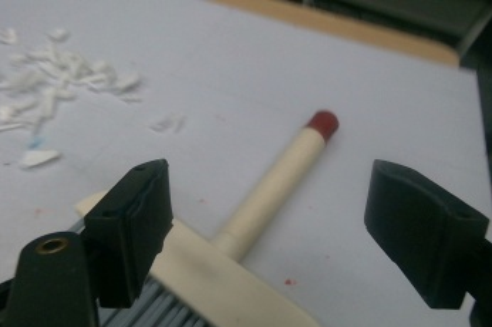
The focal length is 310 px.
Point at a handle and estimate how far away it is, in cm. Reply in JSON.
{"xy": [277, 186], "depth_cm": 21.1}
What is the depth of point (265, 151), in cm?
24.1
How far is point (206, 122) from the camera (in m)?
0.252
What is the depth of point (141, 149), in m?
0.229
